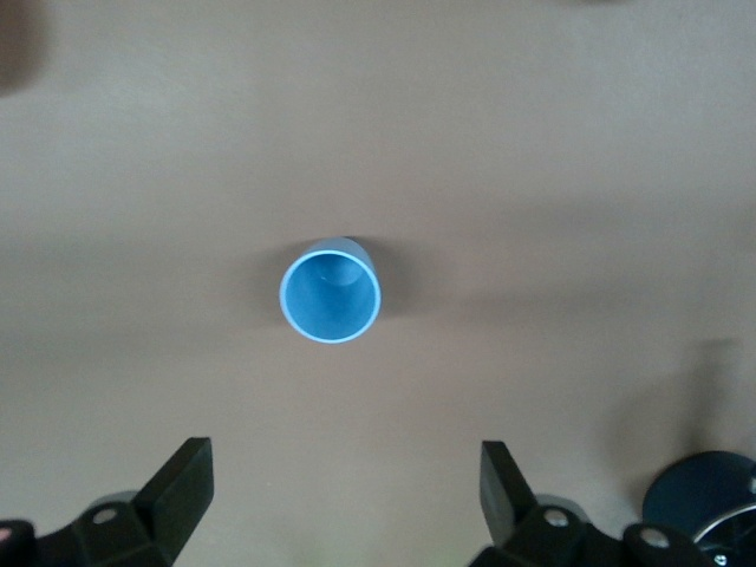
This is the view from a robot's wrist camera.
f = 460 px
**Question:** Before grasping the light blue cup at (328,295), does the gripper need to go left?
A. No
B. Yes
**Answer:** B

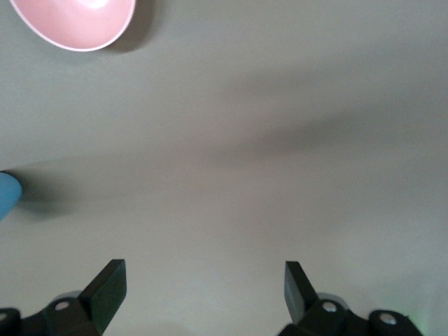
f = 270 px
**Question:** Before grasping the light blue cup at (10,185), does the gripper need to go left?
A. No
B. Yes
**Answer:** B

